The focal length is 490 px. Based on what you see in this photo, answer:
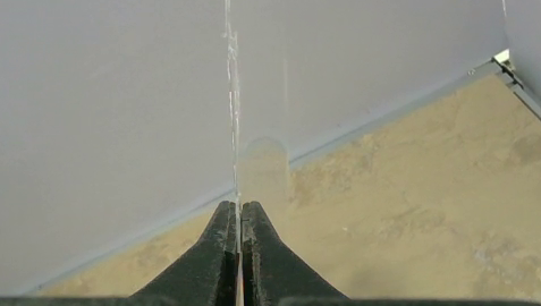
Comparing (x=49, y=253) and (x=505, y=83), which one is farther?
(x=49, y=253)

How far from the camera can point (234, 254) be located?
0.330ft

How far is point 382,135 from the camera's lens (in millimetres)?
750

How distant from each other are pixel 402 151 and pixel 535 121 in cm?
17.2

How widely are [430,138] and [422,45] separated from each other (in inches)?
5.34

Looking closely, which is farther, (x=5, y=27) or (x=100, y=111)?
(x=100, y=111)

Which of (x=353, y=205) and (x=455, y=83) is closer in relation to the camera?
(x=353, y=205)

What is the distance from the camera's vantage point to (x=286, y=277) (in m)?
0.088

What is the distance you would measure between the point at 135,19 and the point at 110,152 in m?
0.219

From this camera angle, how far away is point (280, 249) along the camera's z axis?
10.2cm

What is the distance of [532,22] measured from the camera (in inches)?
25.14

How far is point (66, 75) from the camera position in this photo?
0.635 metres

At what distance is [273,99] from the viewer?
731mm

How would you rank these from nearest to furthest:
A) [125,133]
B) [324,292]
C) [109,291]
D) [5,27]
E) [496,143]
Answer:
[324,292] → [5,27] → [496,143] → [125,133] → [109,291]

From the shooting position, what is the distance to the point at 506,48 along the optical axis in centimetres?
75.7

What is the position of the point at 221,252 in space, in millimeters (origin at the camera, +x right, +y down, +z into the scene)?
(-10, 20, 100)

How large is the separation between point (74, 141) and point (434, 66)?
546 millimetres

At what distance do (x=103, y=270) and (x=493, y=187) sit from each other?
61.9cm

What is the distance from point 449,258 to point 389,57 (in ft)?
0.985

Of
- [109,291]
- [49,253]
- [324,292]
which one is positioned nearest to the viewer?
[324,292]

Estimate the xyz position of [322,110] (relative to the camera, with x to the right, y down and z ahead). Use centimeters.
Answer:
(7.9, -6.5, 76.3)

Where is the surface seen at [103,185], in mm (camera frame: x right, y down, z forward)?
(-265, 51, 768)

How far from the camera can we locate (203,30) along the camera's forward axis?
0.634 metres
